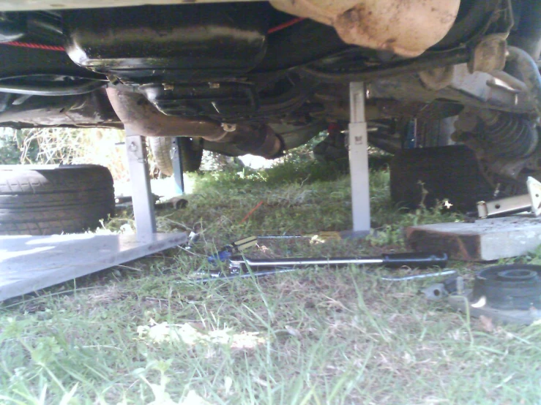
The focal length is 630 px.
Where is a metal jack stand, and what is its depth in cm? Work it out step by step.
Location: (358, 161)
Edges: (356, 83), (361, 237)
Size in the image = sqrt((361 - 356)^2 + (237 - 83)^2) = 154 px
Physical size ≈ 39.5 cm
Depth = focal length * physical size / size in the image = 630 * 39.5 / 154 = 161.6 cm
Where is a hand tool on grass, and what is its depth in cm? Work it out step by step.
Location: (280, 264)
Edges: (197, 279), (445, 257)
Size in the image = sqrt((445 - 197)^2 + (279 - 257)^2) = 249 px
Physical size ≈ 54.4 cm
Depth = focal length * physical size / size in the image = 630 * 54.4 / 249 = 137.6 cm
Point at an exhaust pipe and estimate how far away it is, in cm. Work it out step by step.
Location: (190, 126)
Edges: (111, 104), (282, 148)
Size in the image = sqrt((282 - 111)^2 + (148 - 104)^2) = 177 px
Physical size ≈ 48.2 cm
Depth = focal length * physical size / size in the image = 630 * 48.2 / 177 = 171.6 cm
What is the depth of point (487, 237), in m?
1.354
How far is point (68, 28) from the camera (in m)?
1.144
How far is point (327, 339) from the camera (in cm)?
108.9
